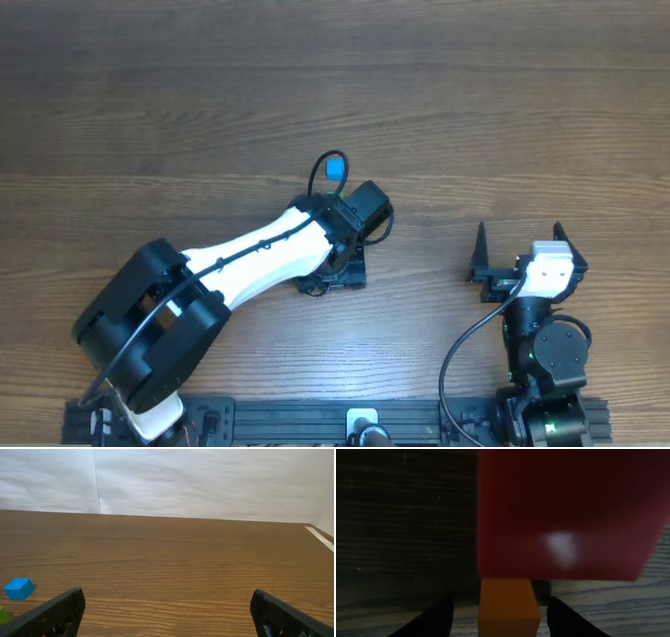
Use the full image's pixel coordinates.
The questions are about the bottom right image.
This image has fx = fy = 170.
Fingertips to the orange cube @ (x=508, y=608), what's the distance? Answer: Approx. 0.029 m
